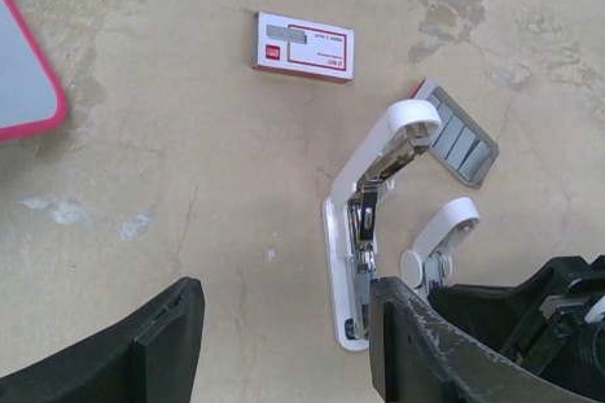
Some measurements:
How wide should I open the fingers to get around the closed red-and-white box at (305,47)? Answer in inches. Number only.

1.5

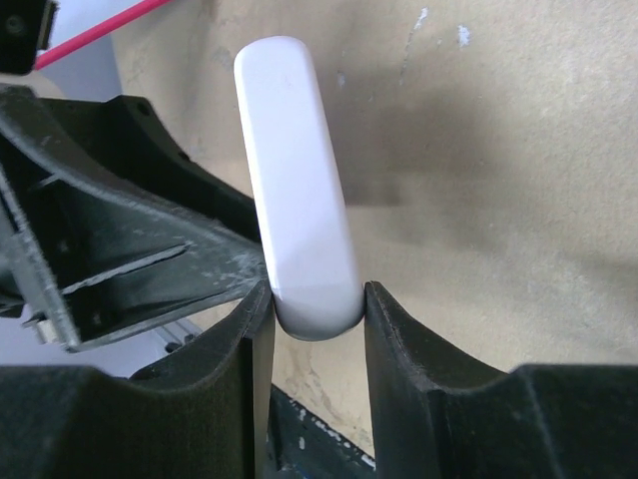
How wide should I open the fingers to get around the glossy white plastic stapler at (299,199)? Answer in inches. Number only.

1.1

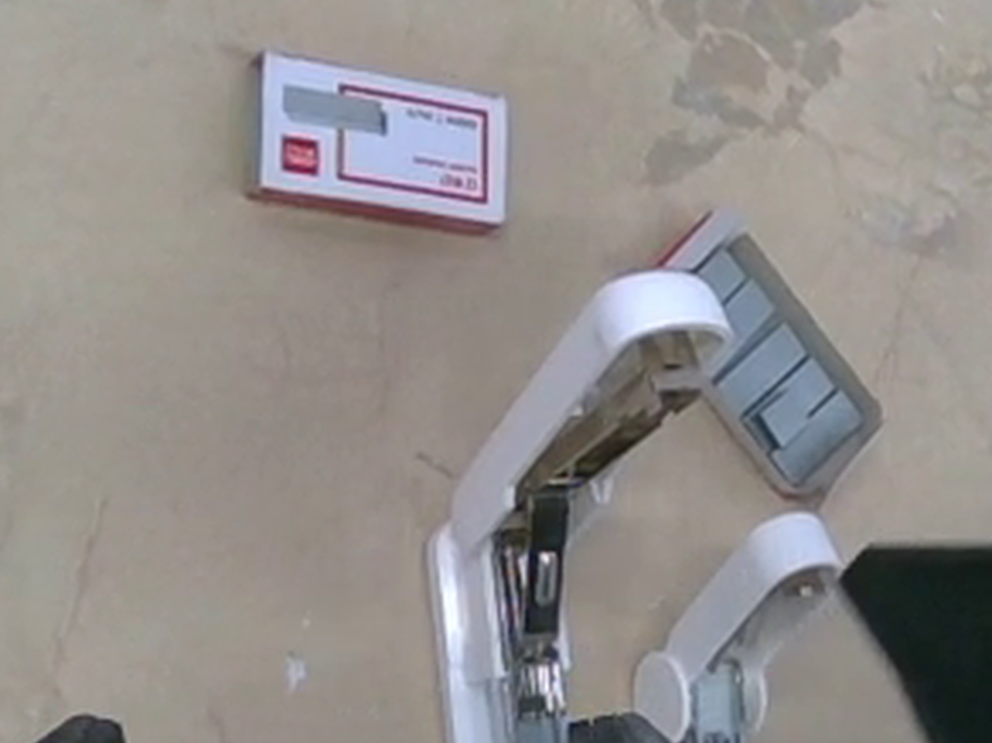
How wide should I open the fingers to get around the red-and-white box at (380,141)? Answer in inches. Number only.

1.5

